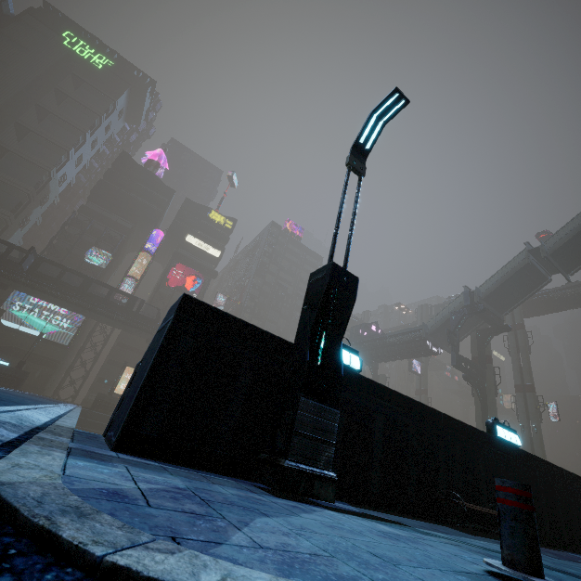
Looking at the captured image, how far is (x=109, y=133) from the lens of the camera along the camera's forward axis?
71.9 metres

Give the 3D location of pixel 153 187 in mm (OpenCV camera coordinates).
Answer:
(-28071, -21062, 60789)

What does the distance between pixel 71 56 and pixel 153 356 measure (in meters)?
91.2

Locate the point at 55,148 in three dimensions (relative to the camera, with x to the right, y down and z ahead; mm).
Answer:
(-45399, -27521, 57104)

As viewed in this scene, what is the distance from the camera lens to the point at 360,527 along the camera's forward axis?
254 centimetres

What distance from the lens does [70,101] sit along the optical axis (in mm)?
61321

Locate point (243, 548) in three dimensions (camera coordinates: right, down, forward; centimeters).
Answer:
(-19, 106, 122)

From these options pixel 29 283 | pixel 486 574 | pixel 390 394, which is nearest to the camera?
pixel 486 574

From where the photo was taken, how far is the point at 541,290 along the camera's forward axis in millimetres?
44954

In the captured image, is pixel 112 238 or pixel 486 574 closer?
pixel 486 574

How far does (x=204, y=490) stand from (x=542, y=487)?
376 inches

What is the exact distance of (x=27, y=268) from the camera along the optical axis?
120 feet

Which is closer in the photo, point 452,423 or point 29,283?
point 452,423

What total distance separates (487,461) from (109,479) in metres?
7.82

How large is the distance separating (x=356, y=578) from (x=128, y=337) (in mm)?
56274

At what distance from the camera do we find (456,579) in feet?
5.45

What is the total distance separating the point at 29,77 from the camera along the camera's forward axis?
190ft

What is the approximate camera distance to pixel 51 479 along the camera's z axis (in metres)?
1.37

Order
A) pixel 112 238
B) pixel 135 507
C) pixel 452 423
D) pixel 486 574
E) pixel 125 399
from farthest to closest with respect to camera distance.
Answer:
pixel 112 238 > pixel 452 423 > pixel 125 399 > pixel 486 574 > pixel 135 507

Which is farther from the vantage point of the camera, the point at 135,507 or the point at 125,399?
the point at 125,399

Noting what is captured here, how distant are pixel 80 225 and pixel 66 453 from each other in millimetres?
59235

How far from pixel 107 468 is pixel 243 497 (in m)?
1.09

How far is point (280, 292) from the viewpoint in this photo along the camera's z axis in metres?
69.1
